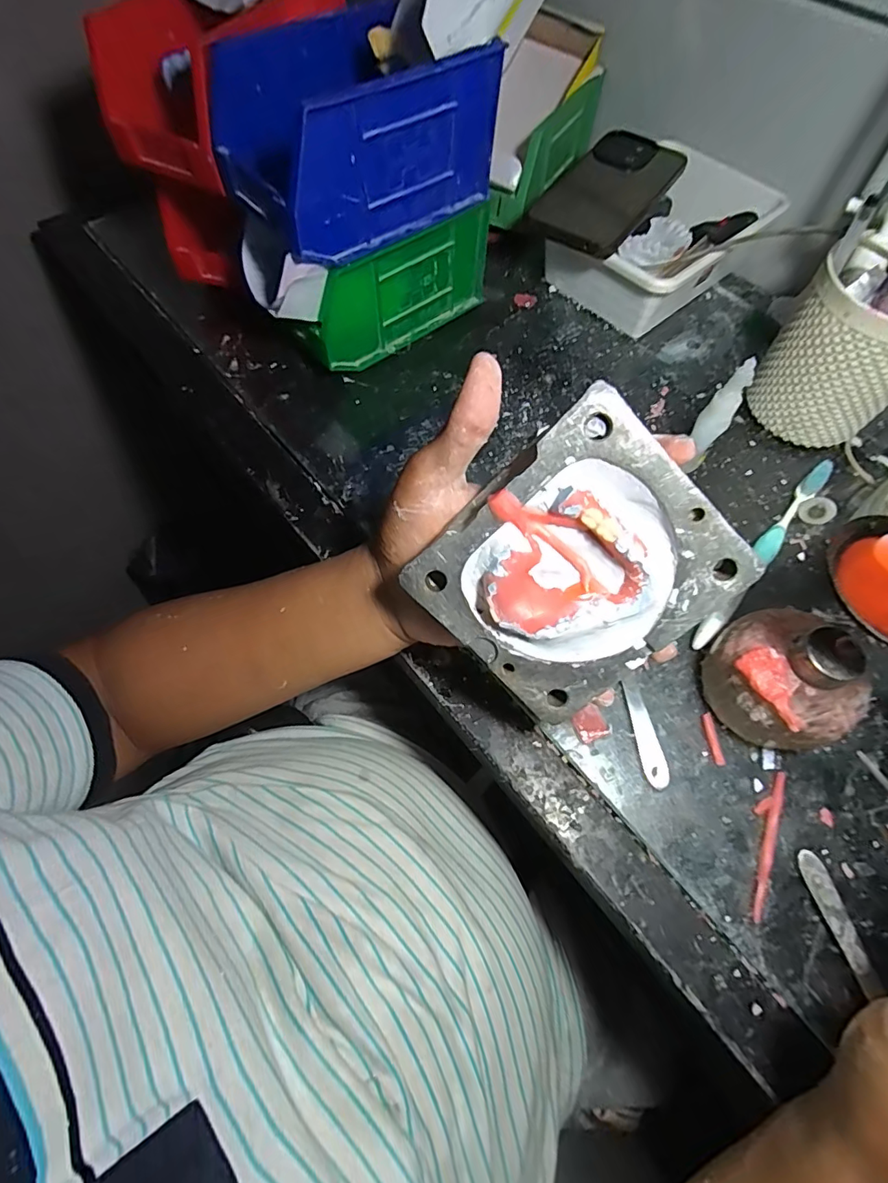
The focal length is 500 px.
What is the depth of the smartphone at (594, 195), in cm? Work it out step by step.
Edge pixels: (522, 228), (687, 159)
Actual size across the view: about 15.2 cm
Size in pixels = sqrt((687 - 522)^2 + (228 - 159)^2) = 179 px
Depth = focal length * actual size / size in pixels = 500 * 15.2 / 179 = 42.5 cm
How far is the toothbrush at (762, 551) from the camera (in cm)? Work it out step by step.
Edge pixels: (831, 461), (691, 647)
Actual size across the view: about 16.2 cm
Size in pixels = sqrt((831 - 691)^2 + (647 - 461)^2) = 233 px
Depth = focal length * actual size / size in pixels = 500 * 16.2 / 233 = 34.8 cm
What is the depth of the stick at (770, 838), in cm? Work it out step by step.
Edge pixels: (778, 771), (753, 922)
Actual size across the view: about 8.3 cm
Size in pixels = sqrt((778 - 753)^2 + (922 - 771)^2) = 153 px
Depth = focal length * actual size / size in pixels = 500 * 8.3 / 153 = 27.1 cm
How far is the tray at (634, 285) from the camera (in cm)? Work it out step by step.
Edge pixels: (580, 306), (738, 171)
Actual size across the view: about 18.8 cm
Size in pixels = sqrt((738 - 580)^2 + (306 - 171)^2) = 208 px
Depth = focal length * actual size / size in pixels = 500 * 18.8 / 208 = 45.2 cm
